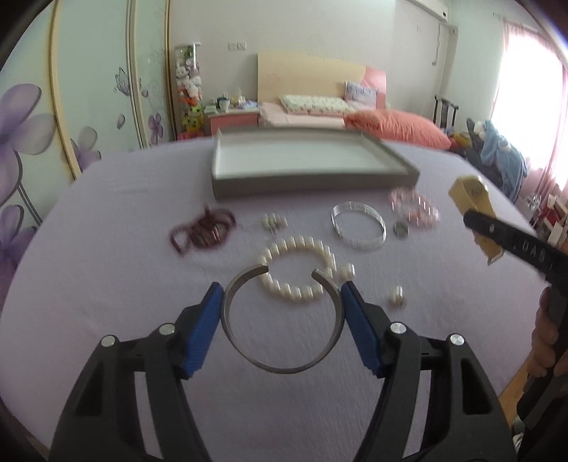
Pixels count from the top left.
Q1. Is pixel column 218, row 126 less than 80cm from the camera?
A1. No.

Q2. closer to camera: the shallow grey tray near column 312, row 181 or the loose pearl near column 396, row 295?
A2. It looks like the loose pearl is nearer.

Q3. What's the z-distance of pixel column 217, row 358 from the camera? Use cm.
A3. About 13.5cm.

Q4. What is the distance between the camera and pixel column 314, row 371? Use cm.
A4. Close to 13.3cm.

